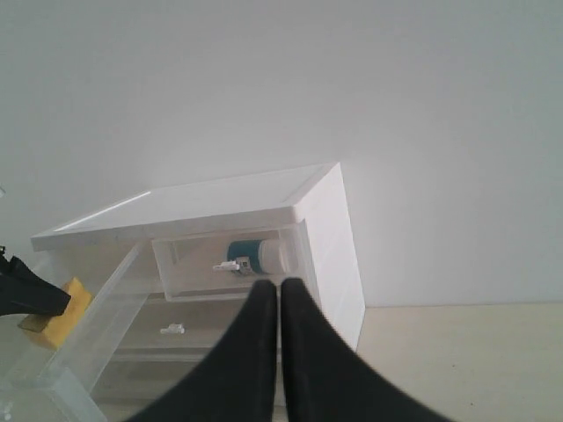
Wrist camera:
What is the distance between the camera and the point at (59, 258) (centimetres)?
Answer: The camera is separated from the point at (59, 258) by 53.8 cm.
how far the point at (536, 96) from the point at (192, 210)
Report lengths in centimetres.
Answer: Going straight from the point at (536, 96) to the point at (192, 210) covers 44.8 cm.
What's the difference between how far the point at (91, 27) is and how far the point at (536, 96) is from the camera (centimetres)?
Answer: With the point at (536, 96) set to zero depth, the point at (91, 27) sits at 15.0 cm.
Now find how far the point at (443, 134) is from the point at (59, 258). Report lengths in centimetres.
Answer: Measured in 3D, the distance from the point at (59, 258) to the point at (443, 134) is 52.2 cm.
